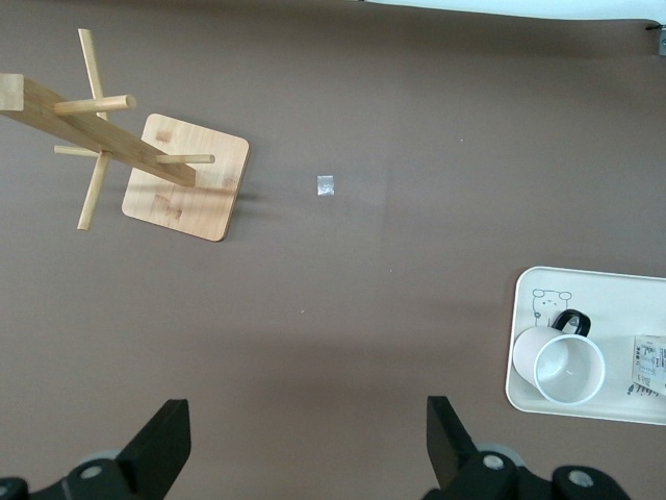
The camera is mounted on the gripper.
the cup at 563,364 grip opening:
100 mm
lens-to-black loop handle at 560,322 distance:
588 mm
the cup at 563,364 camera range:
590 mm
